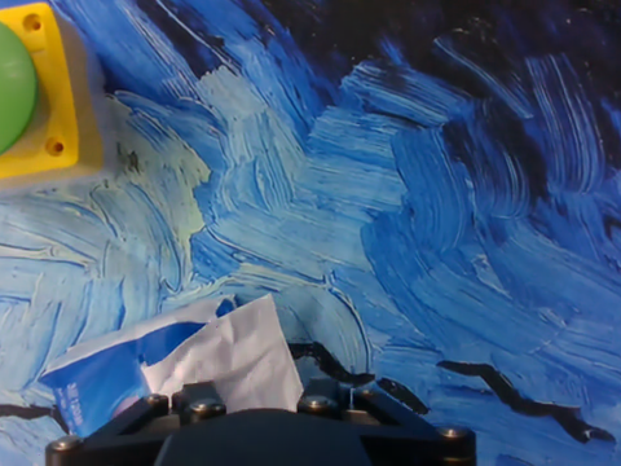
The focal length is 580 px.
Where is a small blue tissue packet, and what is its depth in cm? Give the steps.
Location: (93, 377)
Edge pixels: (59, 406), (209, 301)
Span in pixels = sqrt((209 - 59)^2 + (406 - 301)^2) = 183 px
Real span ≈ 8.1 cm
Depth = focal length * real span / span in pixels = 580 * 8.1 / 183 = 25.7 cm
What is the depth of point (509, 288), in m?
0.30
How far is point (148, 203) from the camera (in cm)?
30.4
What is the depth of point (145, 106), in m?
0.31
